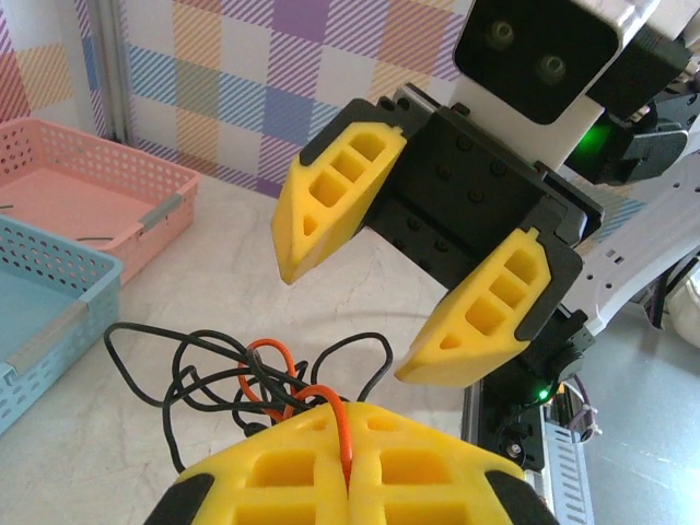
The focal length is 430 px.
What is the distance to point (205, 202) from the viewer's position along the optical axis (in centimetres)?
70.3

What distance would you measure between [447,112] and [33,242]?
48.1cm

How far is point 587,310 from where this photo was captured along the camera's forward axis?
41.6 cm

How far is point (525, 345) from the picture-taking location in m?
0.13

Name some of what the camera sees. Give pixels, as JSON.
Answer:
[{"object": "red-orange wire", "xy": [342, 421]}]

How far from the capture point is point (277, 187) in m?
0.83

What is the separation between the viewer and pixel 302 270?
143mm

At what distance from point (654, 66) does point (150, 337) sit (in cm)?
49.3

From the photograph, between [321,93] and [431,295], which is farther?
[321,93]

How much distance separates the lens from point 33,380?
1.238ft

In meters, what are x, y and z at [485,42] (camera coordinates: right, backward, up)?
(0.045, -0.135, 0.071)

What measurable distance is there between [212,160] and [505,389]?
66.4 cm

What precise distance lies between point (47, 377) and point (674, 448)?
695mm

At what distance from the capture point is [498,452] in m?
0.45

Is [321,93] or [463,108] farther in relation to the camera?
[321,93]

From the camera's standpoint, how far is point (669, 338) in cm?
67.9

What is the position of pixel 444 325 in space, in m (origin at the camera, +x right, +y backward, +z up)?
(0.031, -0.132, -0.019)

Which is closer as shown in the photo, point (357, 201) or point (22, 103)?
point (357, 201)
